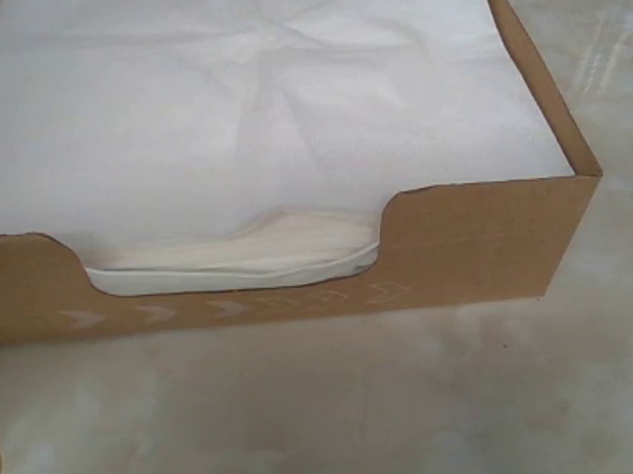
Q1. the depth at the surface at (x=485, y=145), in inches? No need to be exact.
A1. I'd say 8 inches.

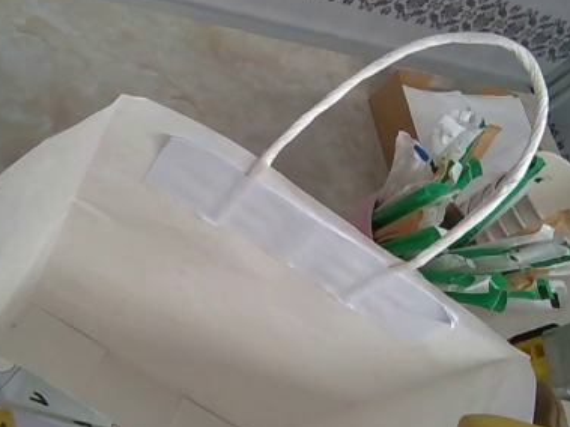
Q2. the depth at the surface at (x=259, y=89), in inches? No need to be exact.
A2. I'd say 26 inches.

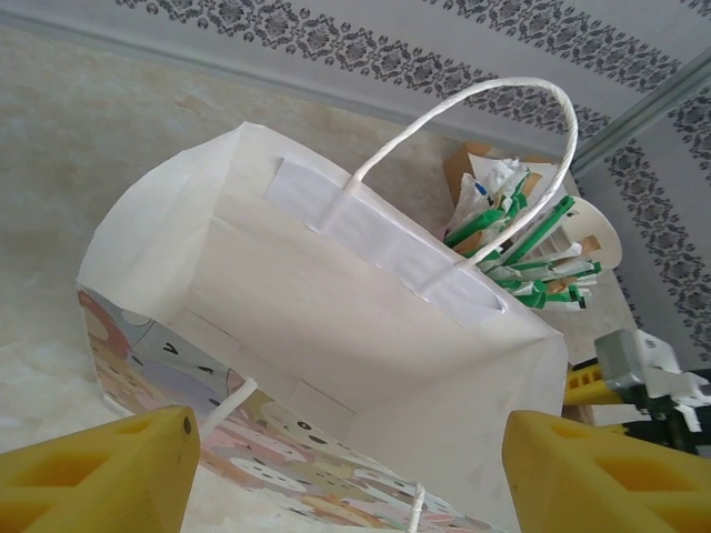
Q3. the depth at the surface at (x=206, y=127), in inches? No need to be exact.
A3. I'd say 21 inches.

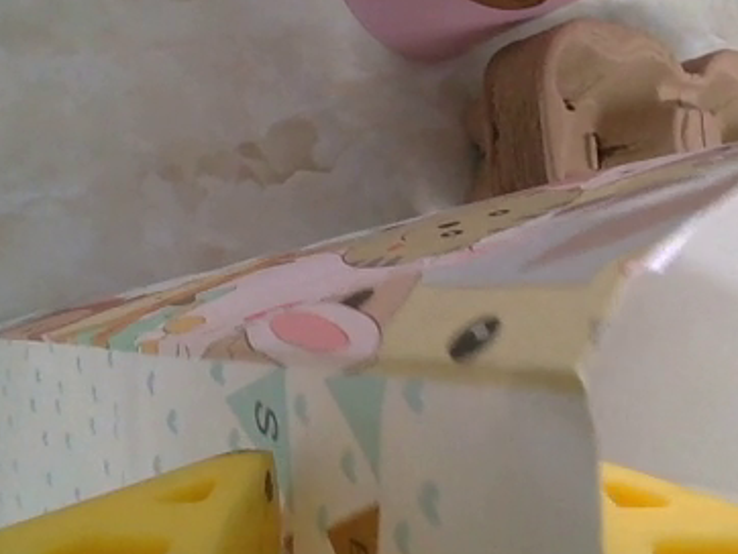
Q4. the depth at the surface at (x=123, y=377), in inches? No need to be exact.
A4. I'd say 6 inches.

